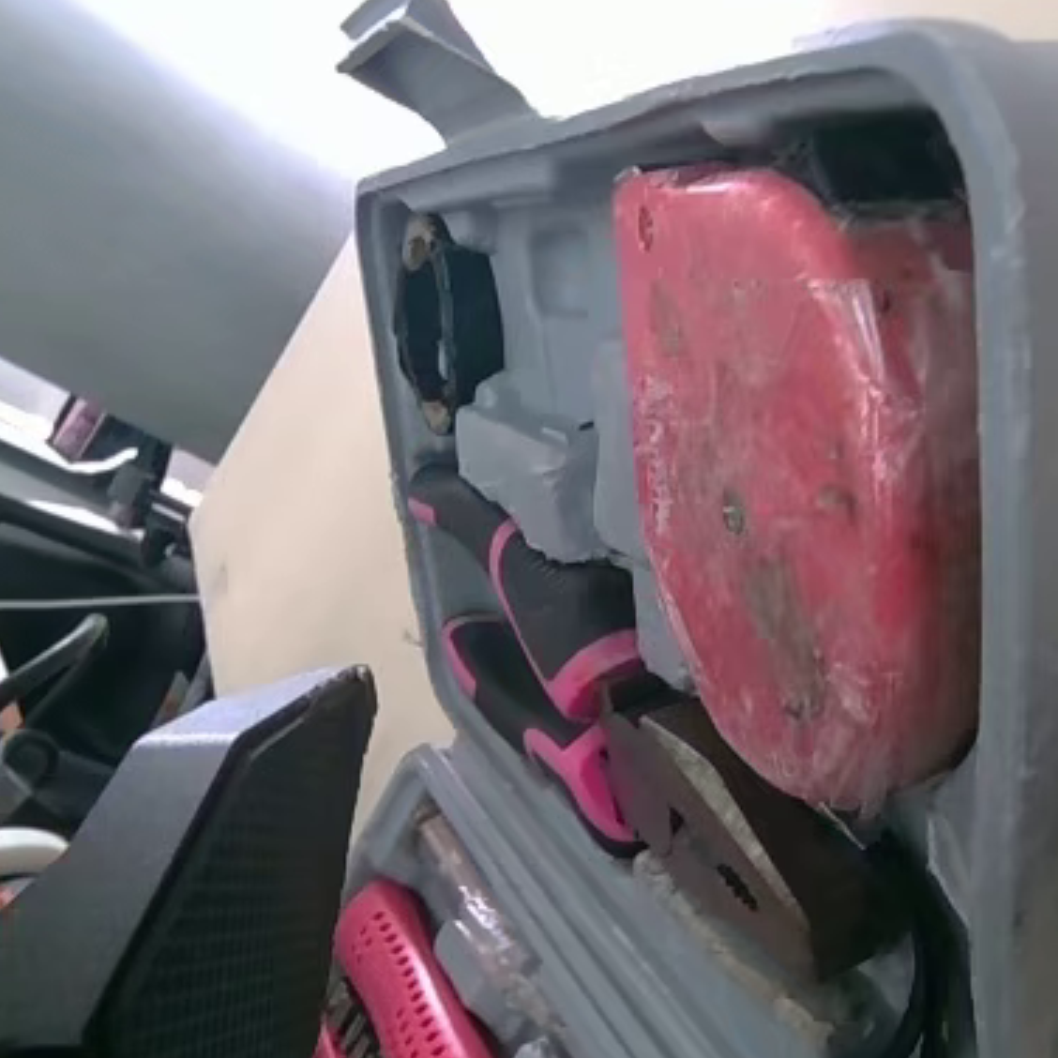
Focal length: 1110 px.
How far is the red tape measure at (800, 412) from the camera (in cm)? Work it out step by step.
True size ≈ 5.3 cm
Endpoints: (789, 179), (821, 806)
Size in pixels = √((821 - 789)² + (806 - 179)²) = 628 px
Distance from the camera = focal length × true size / size in pixels = 1110 × 5.3 / 628 = 9.4 cm
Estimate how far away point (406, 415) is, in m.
0.22
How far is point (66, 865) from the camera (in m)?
0.06
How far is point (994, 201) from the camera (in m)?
0.07
